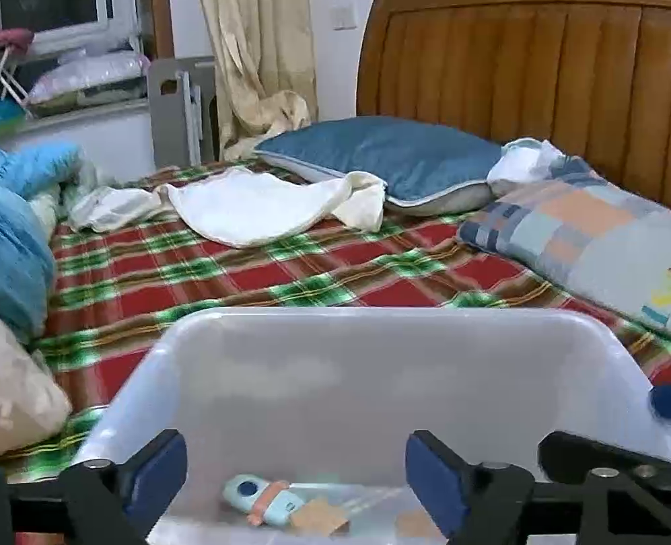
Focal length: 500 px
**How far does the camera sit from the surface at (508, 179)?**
About 34.7 in from the camera.

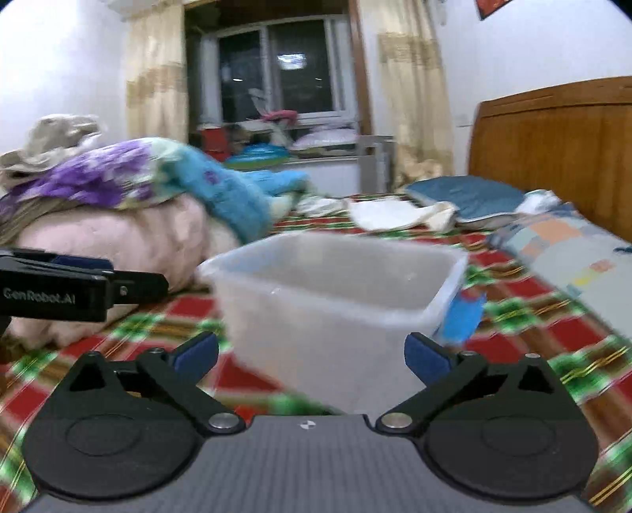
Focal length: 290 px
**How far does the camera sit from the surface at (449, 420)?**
About 2.1 in from the camera.

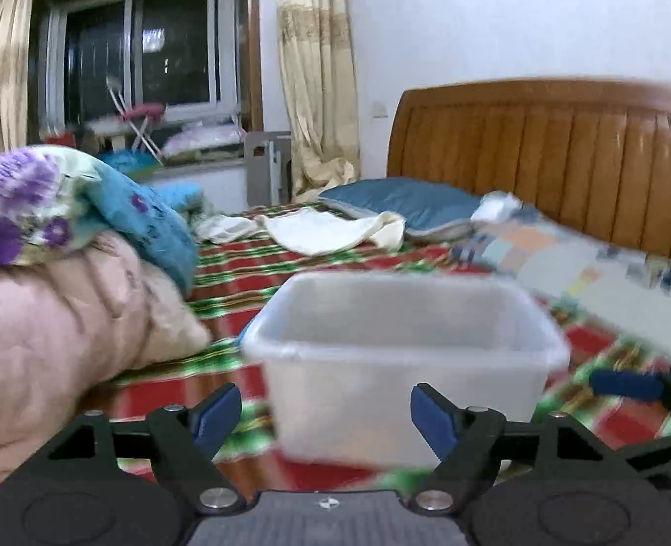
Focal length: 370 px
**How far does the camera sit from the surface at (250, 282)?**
About 30.0 in from the camera.

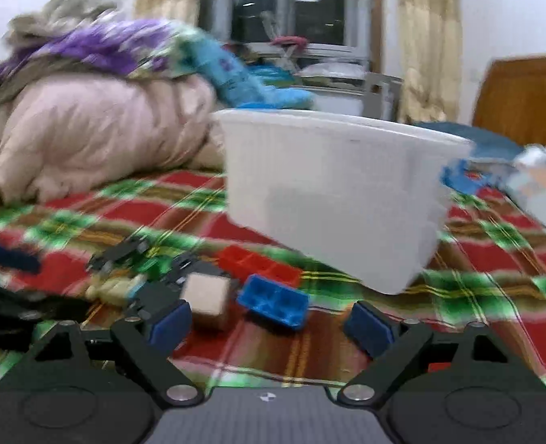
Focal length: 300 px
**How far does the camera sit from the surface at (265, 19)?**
About 91.8 in from the camera.

